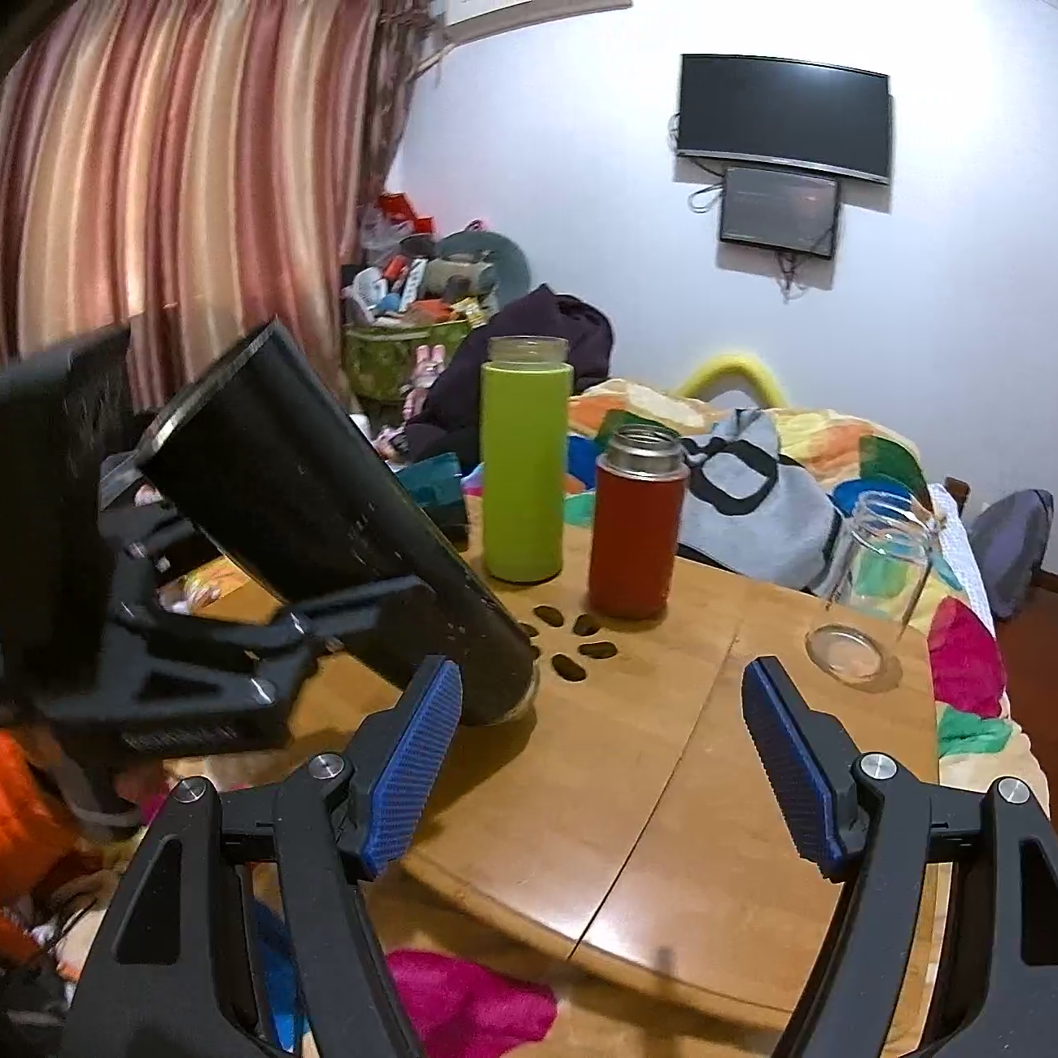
Input: I'd like to know the width of the green bottle at <528, 373>. I need it in inches. Round it.
Output: 2 inches
Input: How far into the scene is the green bottle at <528, 373>, counting from the camera, in inches? Round it.
Output: 12 inches
